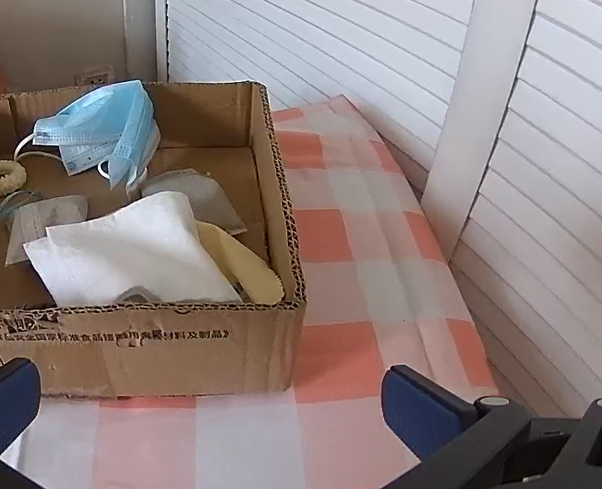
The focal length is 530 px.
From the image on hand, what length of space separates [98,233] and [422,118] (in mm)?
324

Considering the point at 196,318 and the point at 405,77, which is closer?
the point at 196,318

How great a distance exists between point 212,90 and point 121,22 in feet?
2.280

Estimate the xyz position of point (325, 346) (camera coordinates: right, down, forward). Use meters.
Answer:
(0.016, 0.062, 0.324)

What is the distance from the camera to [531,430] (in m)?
0.086

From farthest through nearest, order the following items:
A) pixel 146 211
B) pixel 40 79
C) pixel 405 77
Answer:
pixel 40 79, pixel 405 77, pixel 146 211

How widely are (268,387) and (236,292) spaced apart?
55mm

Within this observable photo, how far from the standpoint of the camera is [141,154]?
37.3 centimetres

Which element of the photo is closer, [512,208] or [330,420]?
[330,420]

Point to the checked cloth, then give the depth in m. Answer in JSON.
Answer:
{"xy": [345, 254], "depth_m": 0.387}

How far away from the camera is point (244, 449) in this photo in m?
0.269

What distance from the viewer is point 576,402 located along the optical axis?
1.204 ft

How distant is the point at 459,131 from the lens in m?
0.402

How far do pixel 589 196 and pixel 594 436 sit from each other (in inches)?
11.45

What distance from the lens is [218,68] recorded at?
0.827 m

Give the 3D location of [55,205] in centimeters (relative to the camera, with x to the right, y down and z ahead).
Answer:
(-16.4, -2.6, 32.9)

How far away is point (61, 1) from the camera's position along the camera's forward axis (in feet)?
2.852

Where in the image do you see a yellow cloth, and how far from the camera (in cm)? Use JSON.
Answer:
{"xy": [246, 268], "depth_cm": 31.3}

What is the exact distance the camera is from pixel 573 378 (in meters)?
0.366

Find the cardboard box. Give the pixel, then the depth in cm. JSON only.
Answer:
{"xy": [103, 354], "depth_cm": 24.4}
